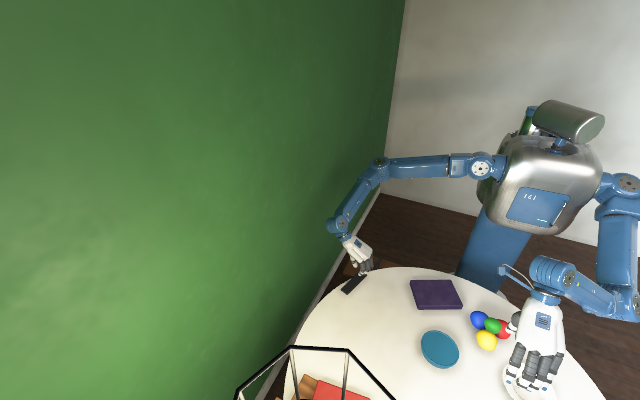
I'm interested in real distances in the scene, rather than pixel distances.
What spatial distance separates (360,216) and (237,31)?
2.288 m

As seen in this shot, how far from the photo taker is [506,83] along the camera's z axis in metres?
2.312

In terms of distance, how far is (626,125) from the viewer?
6.953 ft

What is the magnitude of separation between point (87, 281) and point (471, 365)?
1374 millimetres

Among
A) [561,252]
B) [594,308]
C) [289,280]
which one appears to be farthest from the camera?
[561,252]

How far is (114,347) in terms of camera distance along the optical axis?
2.281 ft

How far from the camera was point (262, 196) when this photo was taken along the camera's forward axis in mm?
1126

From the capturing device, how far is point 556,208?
116.0cm

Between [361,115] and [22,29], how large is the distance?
1.827 meters

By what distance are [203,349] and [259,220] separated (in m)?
0.526

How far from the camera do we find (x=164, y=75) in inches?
24.95

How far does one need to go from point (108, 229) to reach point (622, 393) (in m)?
2.796

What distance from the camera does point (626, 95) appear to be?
2.033 m

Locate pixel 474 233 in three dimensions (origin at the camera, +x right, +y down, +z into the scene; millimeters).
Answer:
(952, 206, 1684)

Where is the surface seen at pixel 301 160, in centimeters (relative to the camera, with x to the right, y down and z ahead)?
(-9.2, -19.6, 135.5)

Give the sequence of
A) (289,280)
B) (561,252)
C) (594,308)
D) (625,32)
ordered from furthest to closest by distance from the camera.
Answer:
(561,252), (625,32), (289,280), (594,308)

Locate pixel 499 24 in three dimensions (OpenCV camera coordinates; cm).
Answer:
(140.3, -137.2, 213.7)

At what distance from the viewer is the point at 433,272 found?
5.072 feet

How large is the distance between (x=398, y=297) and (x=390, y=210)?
183.9cm

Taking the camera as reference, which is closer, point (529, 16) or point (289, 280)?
point (289, 280)

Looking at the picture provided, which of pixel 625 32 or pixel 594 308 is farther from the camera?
pixel 625 32

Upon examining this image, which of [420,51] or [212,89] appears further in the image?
[420,51]

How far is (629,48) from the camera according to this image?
1.905m
